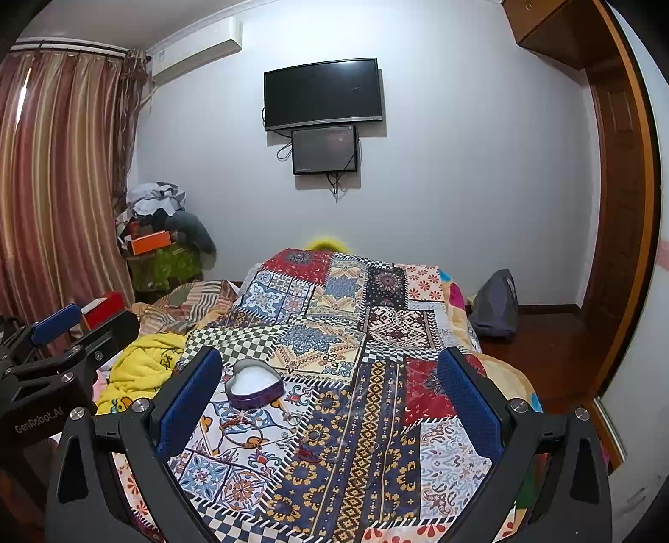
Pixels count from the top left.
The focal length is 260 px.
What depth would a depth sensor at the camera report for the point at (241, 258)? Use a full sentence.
The camera sees the point at (241, 258) at a depth of 1.87 meters.
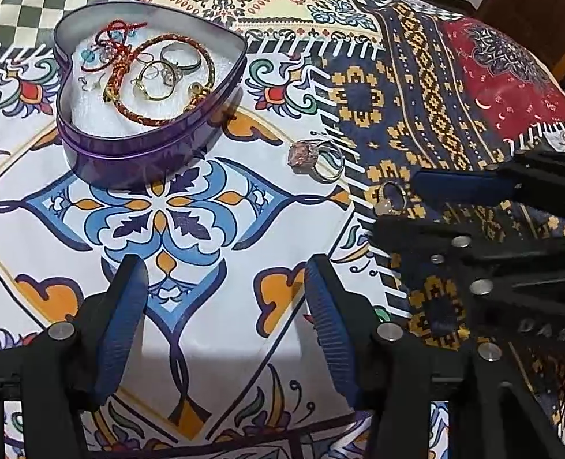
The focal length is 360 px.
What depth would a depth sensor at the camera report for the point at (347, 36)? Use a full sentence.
The camera sees the point at (347, 36) at a depth of 0.21 meters.
